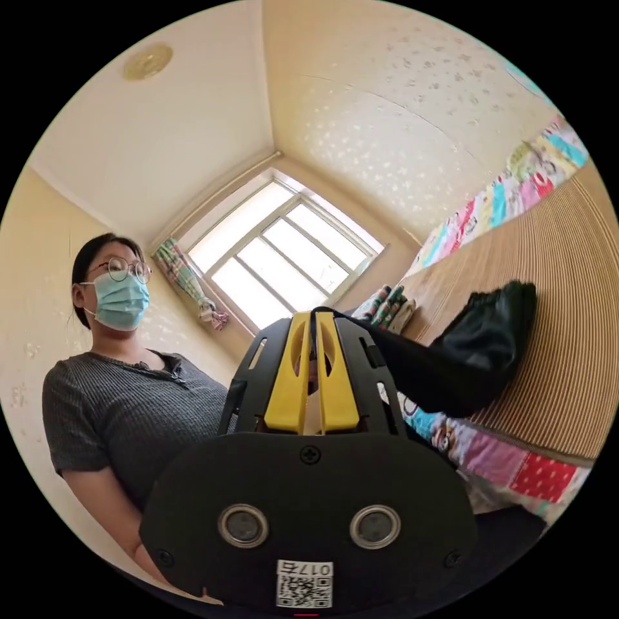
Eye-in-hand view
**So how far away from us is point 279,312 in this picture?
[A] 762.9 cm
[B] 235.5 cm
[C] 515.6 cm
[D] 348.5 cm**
B

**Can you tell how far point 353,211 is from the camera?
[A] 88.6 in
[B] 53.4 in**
A

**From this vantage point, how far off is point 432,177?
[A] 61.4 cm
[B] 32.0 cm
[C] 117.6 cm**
C

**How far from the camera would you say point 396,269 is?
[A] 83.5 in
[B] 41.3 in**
A

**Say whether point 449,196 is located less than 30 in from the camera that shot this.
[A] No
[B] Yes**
A

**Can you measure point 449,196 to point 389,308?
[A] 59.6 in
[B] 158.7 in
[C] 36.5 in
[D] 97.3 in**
A

